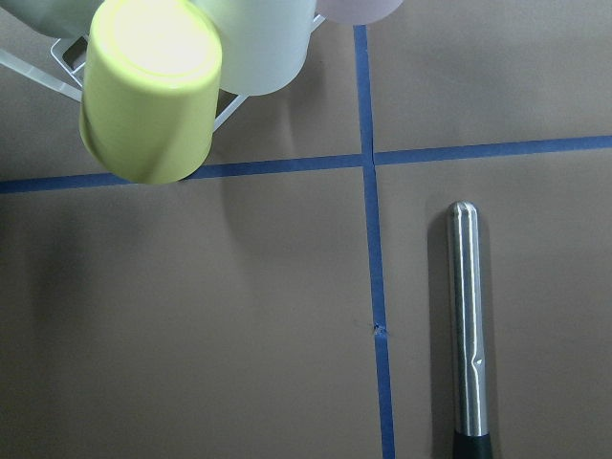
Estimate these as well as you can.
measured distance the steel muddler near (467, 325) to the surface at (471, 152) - 5.2 inches
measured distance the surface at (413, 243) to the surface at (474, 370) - 4.1 inches
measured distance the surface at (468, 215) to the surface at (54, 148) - 12.7 inches
